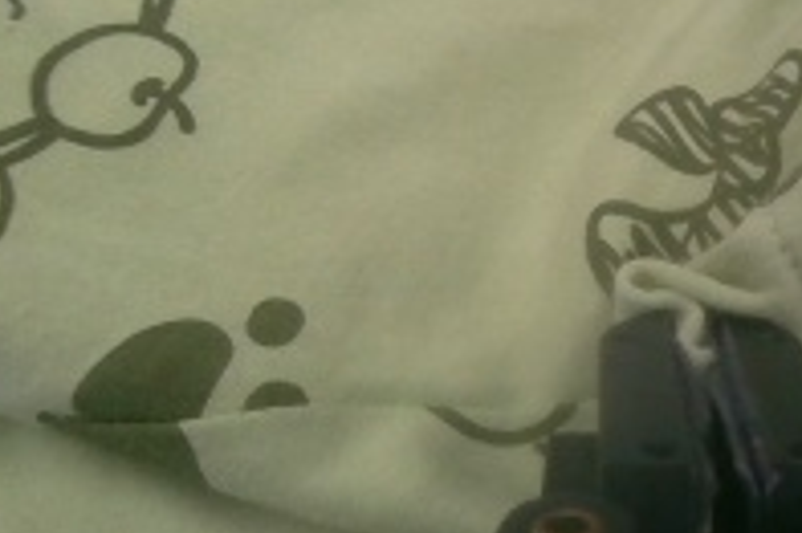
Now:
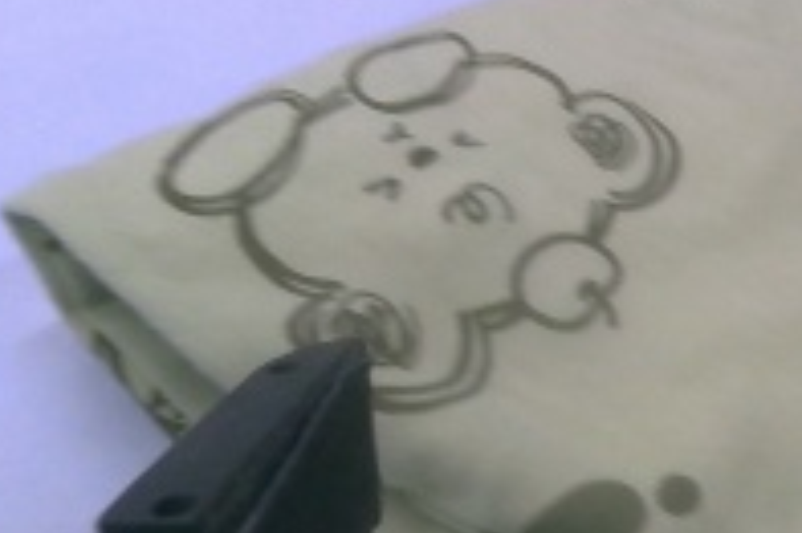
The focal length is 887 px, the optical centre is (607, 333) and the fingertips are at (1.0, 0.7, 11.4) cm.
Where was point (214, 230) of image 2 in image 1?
out of view
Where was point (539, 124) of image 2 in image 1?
out of view
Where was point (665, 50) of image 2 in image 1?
out of view
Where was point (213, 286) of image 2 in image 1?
out of view
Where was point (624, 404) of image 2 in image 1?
[203, 224]
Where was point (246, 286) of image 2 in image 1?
out of view
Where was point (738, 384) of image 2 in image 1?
[352, 175]
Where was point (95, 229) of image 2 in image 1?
out of view
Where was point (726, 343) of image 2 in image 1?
[338, 126]
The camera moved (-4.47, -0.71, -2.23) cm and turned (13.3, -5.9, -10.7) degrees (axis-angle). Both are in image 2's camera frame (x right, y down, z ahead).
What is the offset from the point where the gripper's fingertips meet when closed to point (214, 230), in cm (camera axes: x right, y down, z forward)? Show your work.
Same point in image 1: out of view, so can't triangulate
Estimated depth: about 14.3 cm
Right of the camera = (x - centre x) * depth / focal length = (214 - 607) * 14.3 / 887 = -6.3 cm
Down from the camera = (y - centre y) * depth / focal length = (230 - 333) * 14.3 / 887 = -1.7 cm
Offset = (right, down, depth) - fingertips = (-6.3, -1.7, 14.3) - (1.0, 0.7, 11.4) = (-7.3, -2.4, 2.9) cm
Between the fingers? no
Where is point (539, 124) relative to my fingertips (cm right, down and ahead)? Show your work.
Same point in image 1: out of view, so can't triangulate
Estimated depth: about 17.8 cm
Right of the camera = (x - centre x) * depth / focal length = (539 - 607) * 17.8 / 887 = -1.4 cm
Down from the camera = (y - centre y) * depth / focal length = (124 - 333) * 17.8 / 887 = -4.2 cm
Offset = (right, down, depth) - fingertips = (-1.4, -4.2, 17.8) - (1.0, 0.7, 11.4) = (-2.4, -4.9, 6.4) cm
Between the fingers? no
